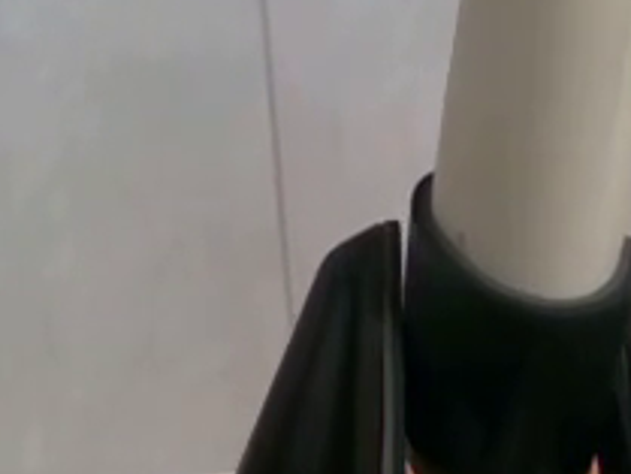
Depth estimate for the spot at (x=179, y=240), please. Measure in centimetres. The camera is 52.3 centimetres from the spot at (x=179, y=240).
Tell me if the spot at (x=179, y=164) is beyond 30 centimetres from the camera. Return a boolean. True
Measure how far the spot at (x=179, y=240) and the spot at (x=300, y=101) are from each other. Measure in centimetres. It comes to 9.6 centimetres.
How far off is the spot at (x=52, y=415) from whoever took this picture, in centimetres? The camera is 56.3 centimetres from the spot at (x=52, y=415).
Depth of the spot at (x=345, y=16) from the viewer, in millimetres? Approximately 482 millimetres.
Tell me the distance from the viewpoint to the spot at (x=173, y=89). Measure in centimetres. The camera is 48.6 centimetres from the spot at (x=173, y=89).
